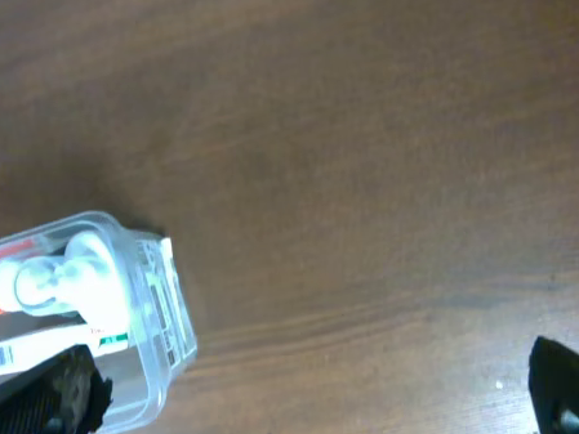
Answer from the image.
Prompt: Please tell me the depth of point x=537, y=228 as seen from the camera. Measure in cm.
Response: 31.4 cm

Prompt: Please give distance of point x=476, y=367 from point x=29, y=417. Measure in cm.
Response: 31.7 cm

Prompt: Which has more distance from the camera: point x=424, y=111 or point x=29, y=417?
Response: point x=424, y=111

